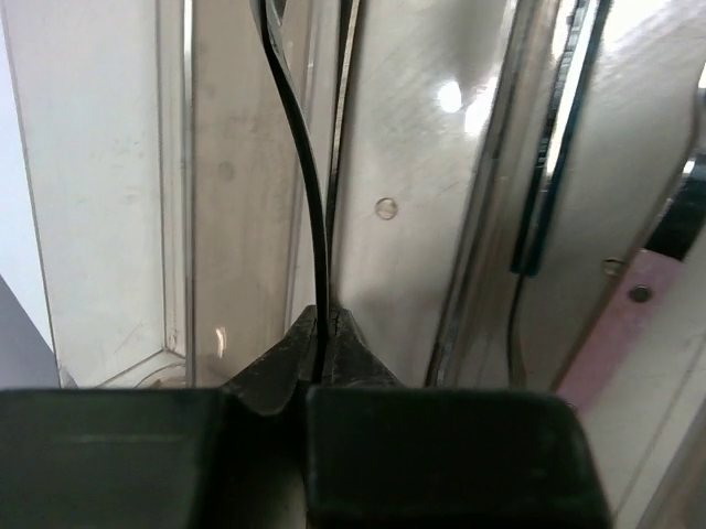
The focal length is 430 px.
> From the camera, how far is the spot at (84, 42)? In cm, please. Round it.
16
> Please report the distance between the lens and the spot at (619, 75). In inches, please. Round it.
5
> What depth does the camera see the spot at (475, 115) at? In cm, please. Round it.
14
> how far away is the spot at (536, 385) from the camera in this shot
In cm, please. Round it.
16
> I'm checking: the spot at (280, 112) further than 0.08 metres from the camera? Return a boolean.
true
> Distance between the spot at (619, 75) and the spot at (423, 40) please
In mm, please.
59
